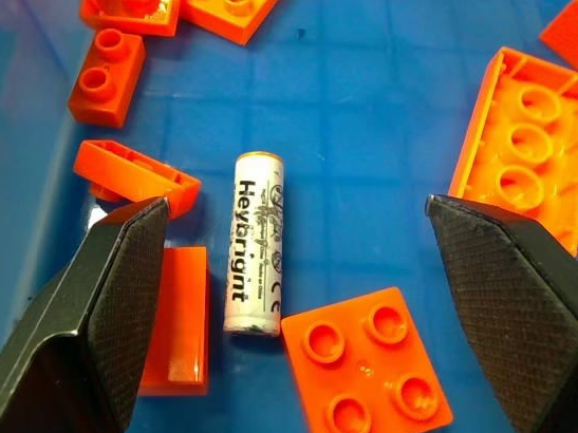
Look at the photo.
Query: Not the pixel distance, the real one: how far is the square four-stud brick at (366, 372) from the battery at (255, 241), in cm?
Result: Straight line: 4.1 cm.
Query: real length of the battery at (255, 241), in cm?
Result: Estimated 5.1 cm.
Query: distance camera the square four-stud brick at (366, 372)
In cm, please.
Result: Depth: 9.9 cm.
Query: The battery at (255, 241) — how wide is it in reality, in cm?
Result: It measures about 1.4 cm.
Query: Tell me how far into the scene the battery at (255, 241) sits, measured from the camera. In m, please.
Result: Maybe 0.112 m.
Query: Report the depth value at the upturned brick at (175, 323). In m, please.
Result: Somewhere near 0.103 m.
